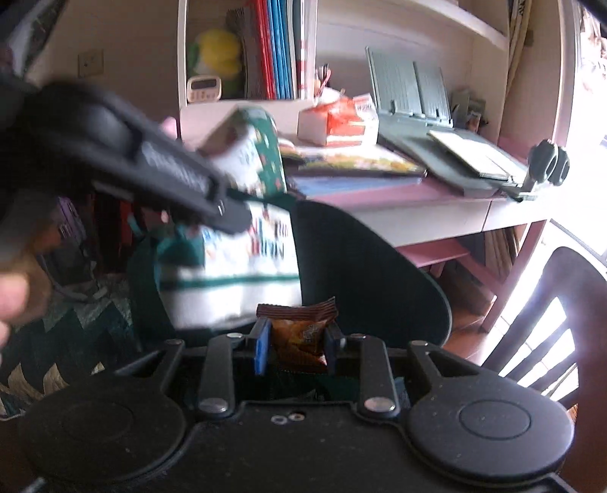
### Which lies at a shorter distance from the camera: the pink desk at [417, 205] or the brown snack wrapper at [298, 330]?
The brown snack wrapper, I think.

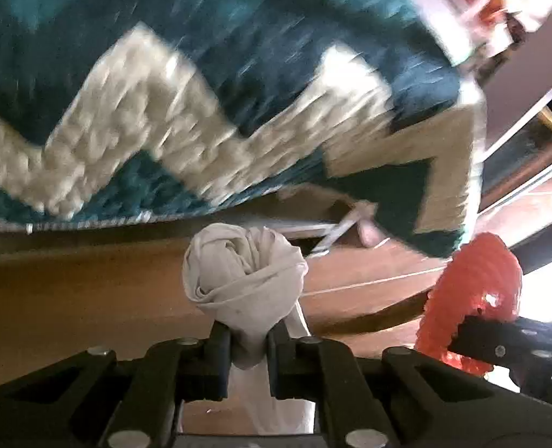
### Which lies at a shorter distance from the camera: the red foam netting at [475, 292] or the crumpled white tissue wad at [242, 276]?
The crumpled white tissue wad, I think.

